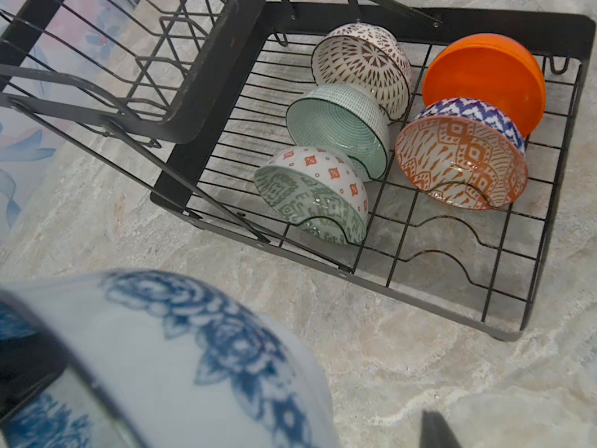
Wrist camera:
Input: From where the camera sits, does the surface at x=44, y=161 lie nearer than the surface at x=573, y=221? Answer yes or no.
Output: no
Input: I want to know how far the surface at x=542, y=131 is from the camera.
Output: approximately 34.3 cm
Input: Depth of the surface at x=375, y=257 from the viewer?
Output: approximately 39.0 cm
